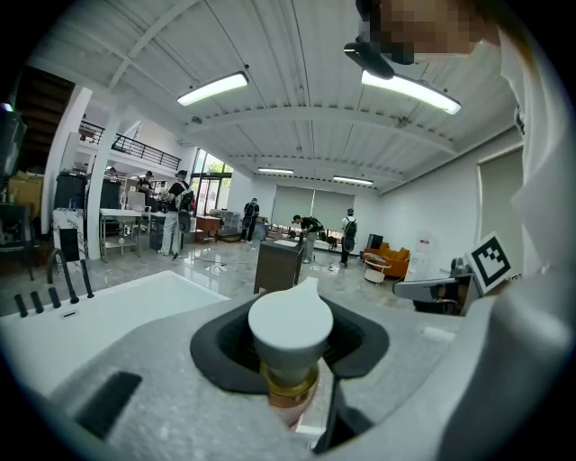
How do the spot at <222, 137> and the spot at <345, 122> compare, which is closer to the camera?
spot at <345, 122>

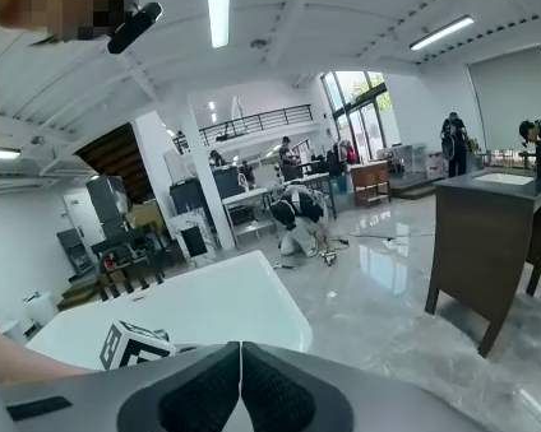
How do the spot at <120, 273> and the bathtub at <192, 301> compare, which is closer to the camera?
bathtub at <192, 301>

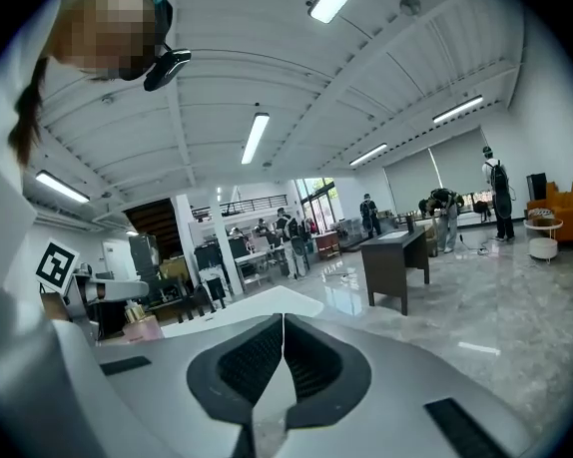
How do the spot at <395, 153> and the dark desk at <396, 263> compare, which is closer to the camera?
dark desk at <396, 263>

